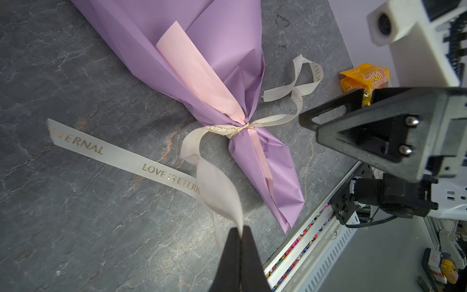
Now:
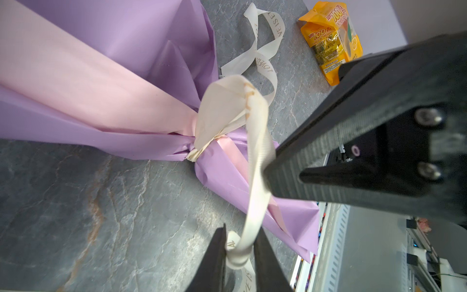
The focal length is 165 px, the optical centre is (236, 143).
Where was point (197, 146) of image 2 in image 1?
[236, 127]
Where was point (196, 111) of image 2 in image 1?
[241, 107]
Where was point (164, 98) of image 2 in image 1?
[228, 95]
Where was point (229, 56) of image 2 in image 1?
[272, 85]
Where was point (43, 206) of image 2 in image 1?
[151, 129]
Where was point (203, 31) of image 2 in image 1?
[258, 65]
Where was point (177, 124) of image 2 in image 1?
[230, 110]
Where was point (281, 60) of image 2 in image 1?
[314, 99]
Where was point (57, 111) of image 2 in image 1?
[183, 86]
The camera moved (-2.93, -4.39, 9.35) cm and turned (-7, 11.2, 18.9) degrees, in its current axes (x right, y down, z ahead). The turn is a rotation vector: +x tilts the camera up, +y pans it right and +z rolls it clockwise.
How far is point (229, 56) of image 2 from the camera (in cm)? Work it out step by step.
Same point in image 1: (272, 85)
Lens distortion: small, but non-square pixels can throw off triangulation
Depth by eye ≈ 26.5 cm
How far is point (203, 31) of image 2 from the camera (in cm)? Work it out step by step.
Same point in image 1: (258, 65)
Lens distortion: small, but non-square pixels can throw off triangulation
Depth by eye ≈ 16.1 cm
